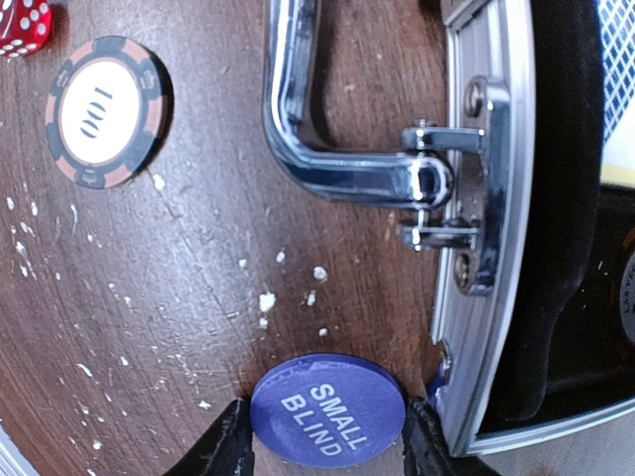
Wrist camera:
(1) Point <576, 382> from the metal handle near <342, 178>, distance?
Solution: About 0.074 m.
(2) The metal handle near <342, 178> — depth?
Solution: About 0.056 m.
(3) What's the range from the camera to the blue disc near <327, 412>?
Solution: About 0.085 m.
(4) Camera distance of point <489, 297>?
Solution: About 0.049 m.
